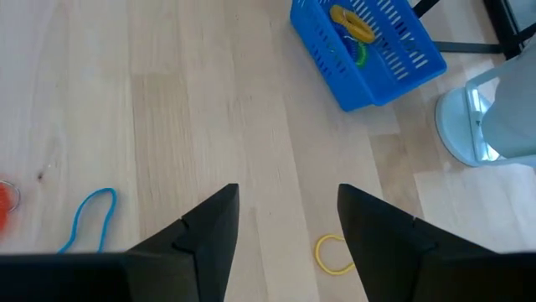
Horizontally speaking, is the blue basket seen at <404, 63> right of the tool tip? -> yes
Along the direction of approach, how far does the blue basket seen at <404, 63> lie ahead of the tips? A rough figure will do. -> 23cm
